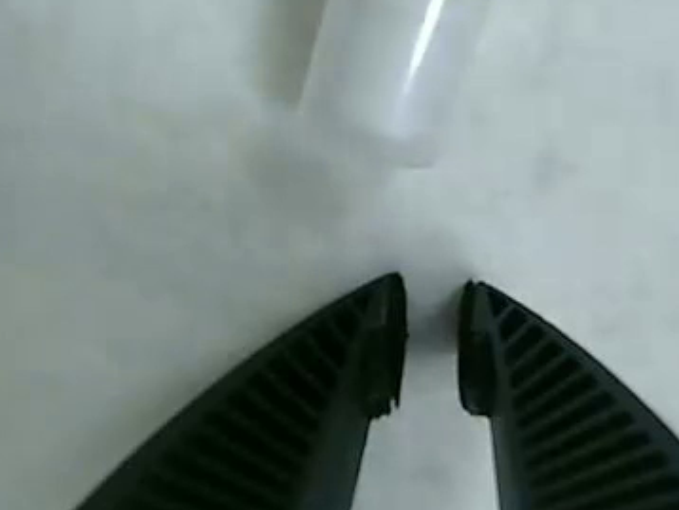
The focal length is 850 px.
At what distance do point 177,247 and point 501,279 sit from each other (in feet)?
0.171

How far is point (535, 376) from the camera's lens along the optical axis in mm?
109

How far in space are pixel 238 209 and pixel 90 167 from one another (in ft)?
0.070

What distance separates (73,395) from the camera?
140 millimetres

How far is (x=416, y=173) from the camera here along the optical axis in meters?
0.133

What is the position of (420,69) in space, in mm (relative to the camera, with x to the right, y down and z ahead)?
(10, -23, 105)

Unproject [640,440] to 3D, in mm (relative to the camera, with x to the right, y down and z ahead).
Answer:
(35, 22, 97)

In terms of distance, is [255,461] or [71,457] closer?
[255,461]

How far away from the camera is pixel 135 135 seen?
0.128 m

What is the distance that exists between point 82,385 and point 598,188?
8.7 cm

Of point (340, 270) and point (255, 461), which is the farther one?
point (340, 270)

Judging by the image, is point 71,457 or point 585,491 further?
point 71,457

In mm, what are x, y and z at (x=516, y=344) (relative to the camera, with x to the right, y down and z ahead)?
(24, 12, 116)

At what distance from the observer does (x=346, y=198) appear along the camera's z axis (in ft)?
0.437

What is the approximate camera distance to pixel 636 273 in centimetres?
14.3

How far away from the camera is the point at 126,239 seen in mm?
133

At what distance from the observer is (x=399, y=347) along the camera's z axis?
130 millimetres

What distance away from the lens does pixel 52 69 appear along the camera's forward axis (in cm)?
12.4

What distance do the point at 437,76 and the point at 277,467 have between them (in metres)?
0.051

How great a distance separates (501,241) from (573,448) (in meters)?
0.049
